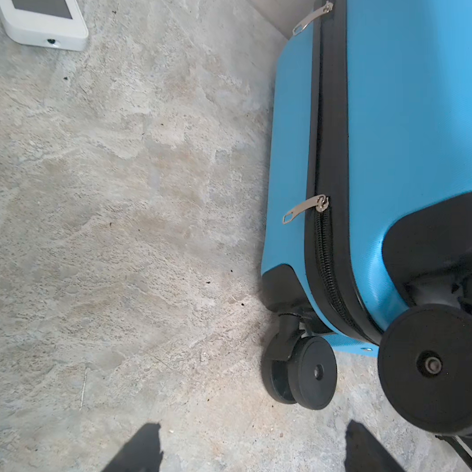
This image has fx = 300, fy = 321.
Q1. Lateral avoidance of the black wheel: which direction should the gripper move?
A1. left

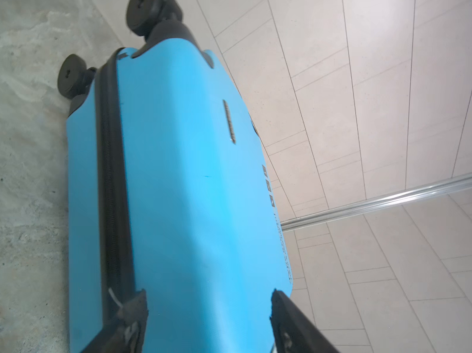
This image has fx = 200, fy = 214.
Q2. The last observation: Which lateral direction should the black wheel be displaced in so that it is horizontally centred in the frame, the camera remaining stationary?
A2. right

